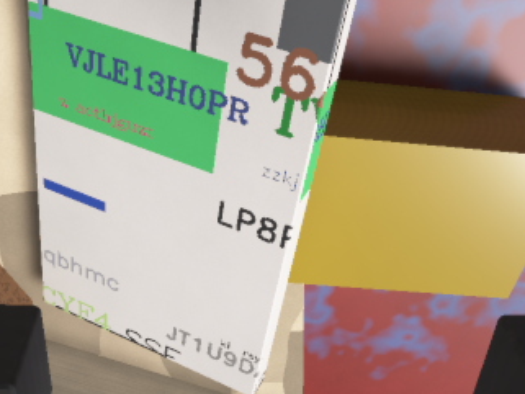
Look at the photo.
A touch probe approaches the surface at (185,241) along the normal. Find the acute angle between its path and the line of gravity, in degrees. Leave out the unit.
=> 27
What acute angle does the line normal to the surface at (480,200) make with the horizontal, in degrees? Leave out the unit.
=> 90
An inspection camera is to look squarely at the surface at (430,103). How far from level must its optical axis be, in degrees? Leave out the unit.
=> 0
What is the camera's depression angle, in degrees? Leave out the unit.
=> 55
